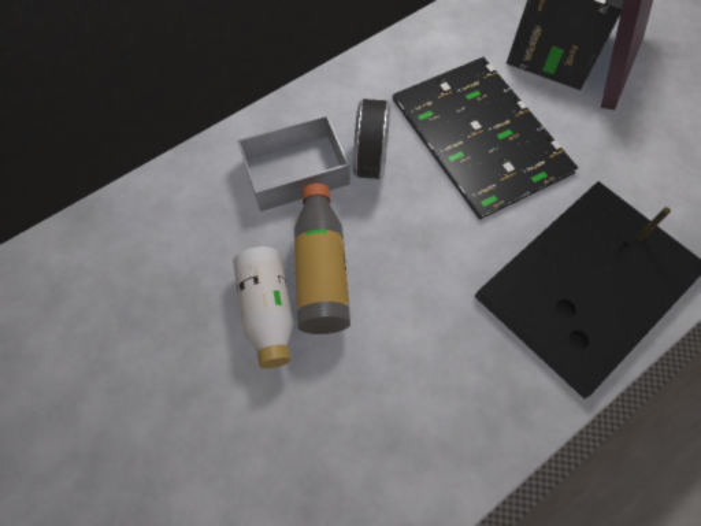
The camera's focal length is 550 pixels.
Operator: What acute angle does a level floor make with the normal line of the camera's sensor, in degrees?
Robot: 64°
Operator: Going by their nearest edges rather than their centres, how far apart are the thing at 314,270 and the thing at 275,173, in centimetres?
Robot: 0.8 cm
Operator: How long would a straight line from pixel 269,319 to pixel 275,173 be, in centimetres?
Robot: 20.2 cm
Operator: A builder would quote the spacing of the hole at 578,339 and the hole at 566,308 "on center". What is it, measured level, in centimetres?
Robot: 3.3 cm
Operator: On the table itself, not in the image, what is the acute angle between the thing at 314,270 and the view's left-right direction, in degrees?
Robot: 85°
